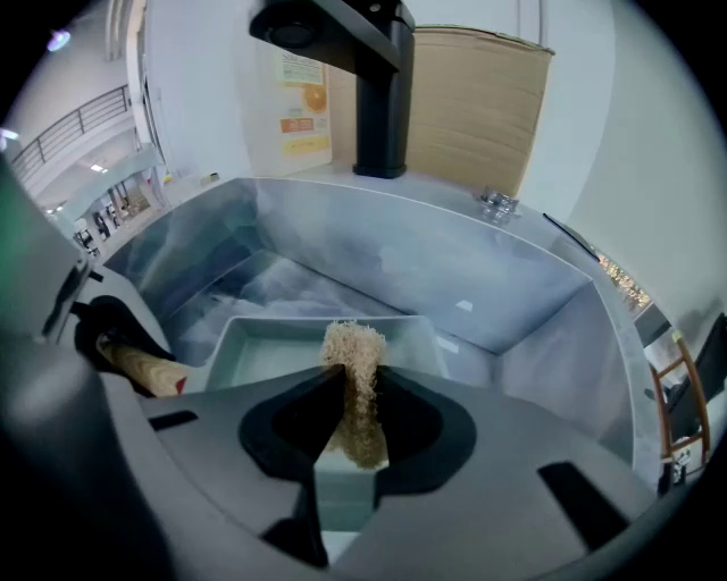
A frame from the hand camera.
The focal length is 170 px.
[request] Need to know if point [297, 221] is further from the camera than the tan scrub sponge seen at [357, 361].
[reply] Yes.
[request] Can you tell how far point [297, 218] is from the camera in centimetres?
[reply] 19.3 cm.
[request] How far away does point [251, 198] sit from the point where this was shot in centimetres?
[reply] 21.4 cm.
